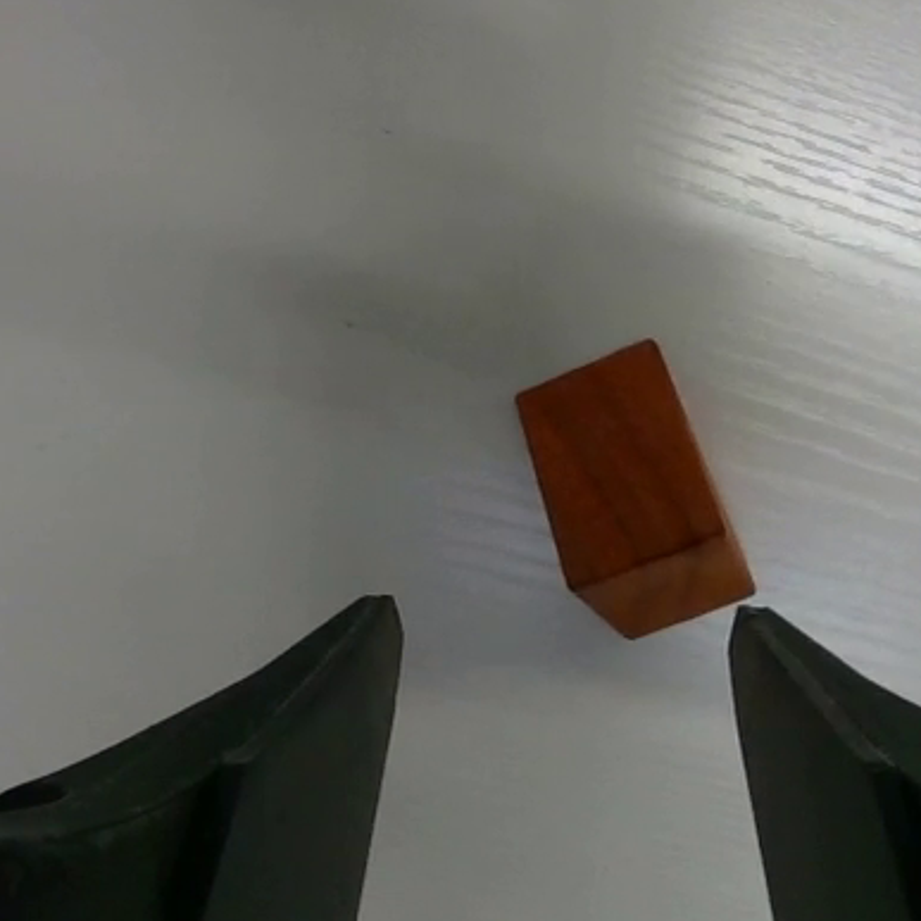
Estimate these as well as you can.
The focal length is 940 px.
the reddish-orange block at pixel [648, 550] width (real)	2.9 centimeters
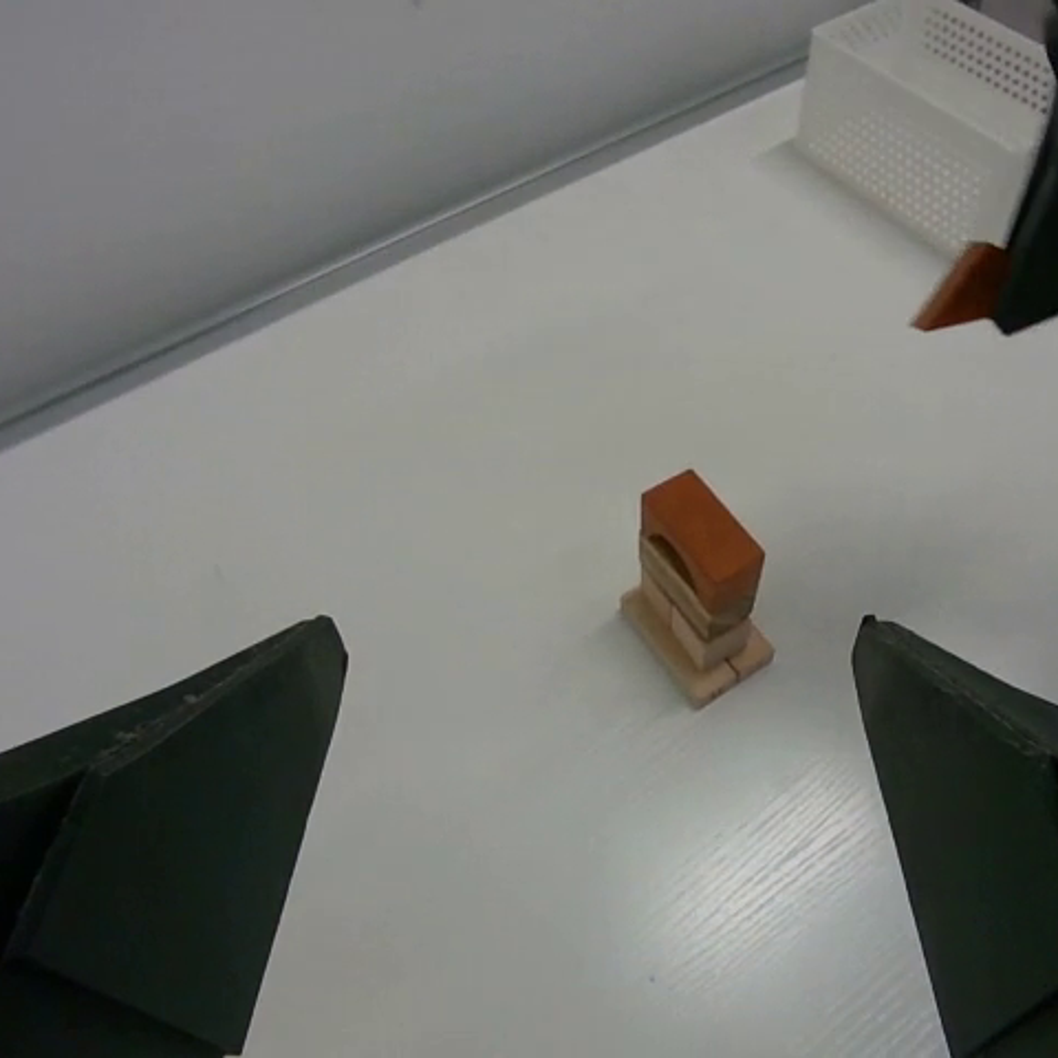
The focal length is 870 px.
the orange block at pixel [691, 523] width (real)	3.3 centimeters
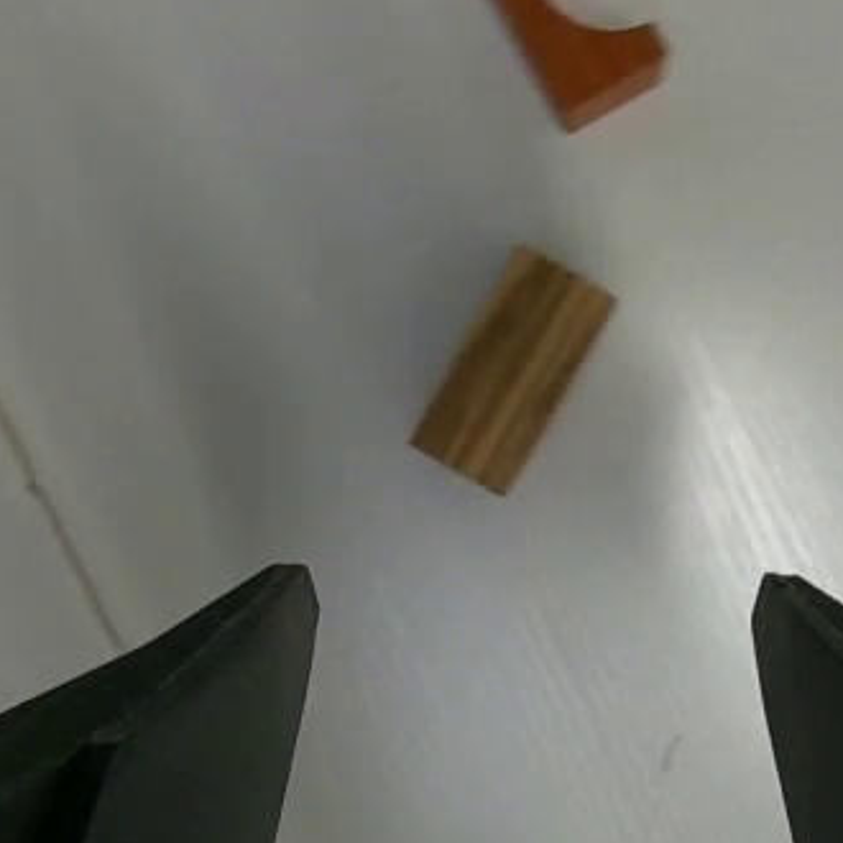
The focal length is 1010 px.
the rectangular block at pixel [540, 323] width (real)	2.9 centimeters
